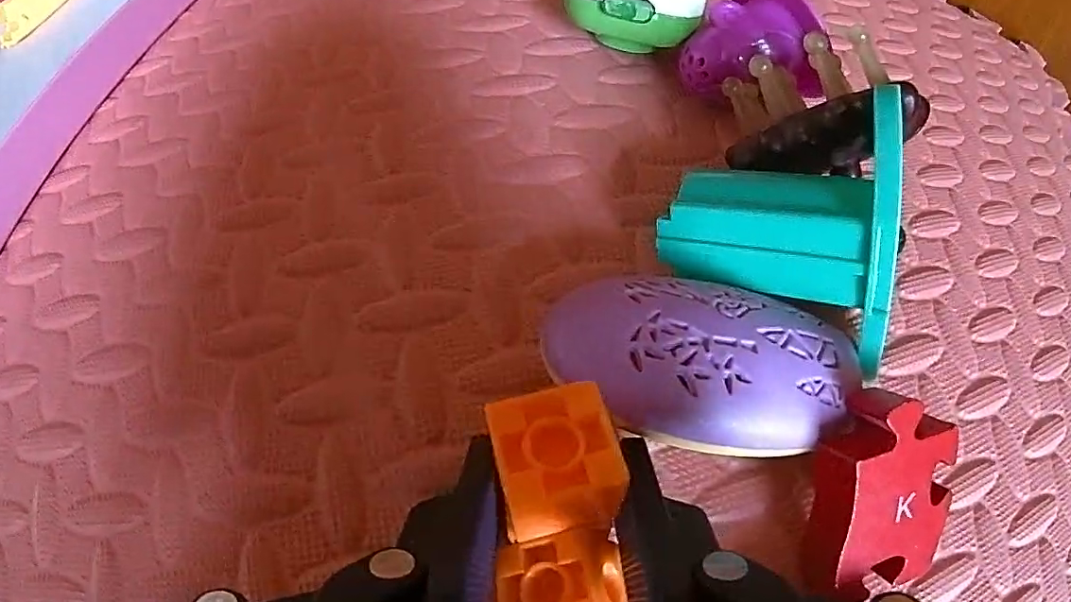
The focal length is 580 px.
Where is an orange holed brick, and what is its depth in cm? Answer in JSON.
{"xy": [556, 443], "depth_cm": 9.4}
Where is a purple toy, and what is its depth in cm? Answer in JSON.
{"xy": [766, 17], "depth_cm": 17.0}
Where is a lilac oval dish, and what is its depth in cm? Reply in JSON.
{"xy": [692, 363], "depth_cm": 11.2}
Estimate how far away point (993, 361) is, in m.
0.15
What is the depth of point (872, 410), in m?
0.11
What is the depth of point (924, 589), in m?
0.11
